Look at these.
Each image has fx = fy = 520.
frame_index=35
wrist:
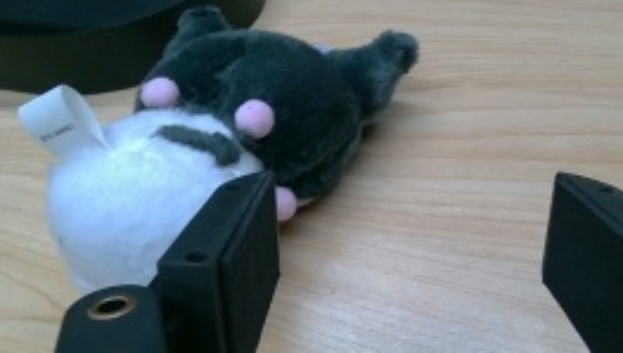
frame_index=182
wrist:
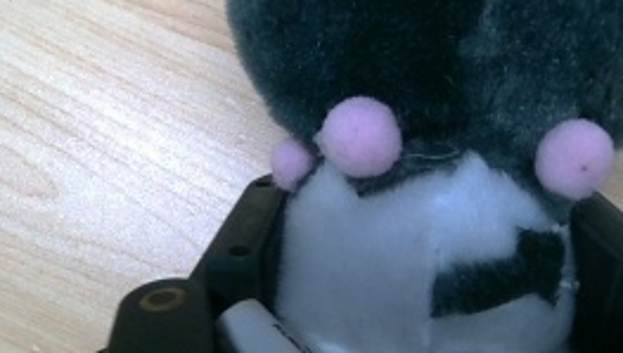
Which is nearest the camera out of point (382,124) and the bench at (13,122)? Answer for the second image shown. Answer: The closer one is point (382,124).
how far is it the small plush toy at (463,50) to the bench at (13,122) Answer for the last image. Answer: The distance is about 115 mm.
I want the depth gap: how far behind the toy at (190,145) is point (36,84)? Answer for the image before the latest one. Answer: Roughly 116 mm farther from the camera.
